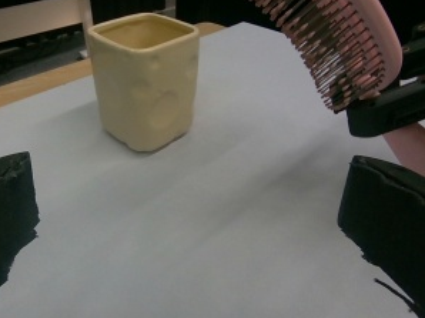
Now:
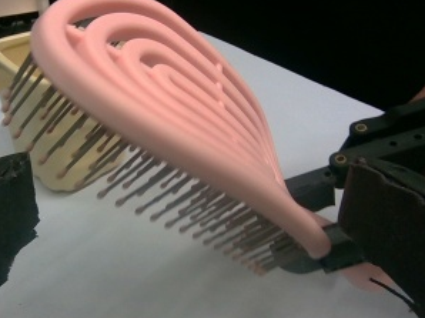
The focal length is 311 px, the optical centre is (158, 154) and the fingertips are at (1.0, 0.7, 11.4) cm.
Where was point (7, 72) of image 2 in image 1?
[111, 51]
